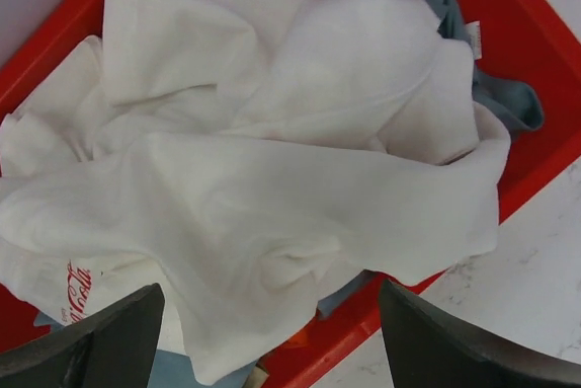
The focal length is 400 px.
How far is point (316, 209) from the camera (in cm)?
18.7
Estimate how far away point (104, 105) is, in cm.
27.0
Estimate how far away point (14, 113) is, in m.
0.259
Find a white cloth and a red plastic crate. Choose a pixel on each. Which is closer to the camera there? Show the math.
White cloth: pixel (243, 174), depth ≈ 18.6 cm
Red plastic crate: pixel (531, 48), depth ≈ 25.8 cm
Comparison: 18.6 < 25.8
Closer: white cloth
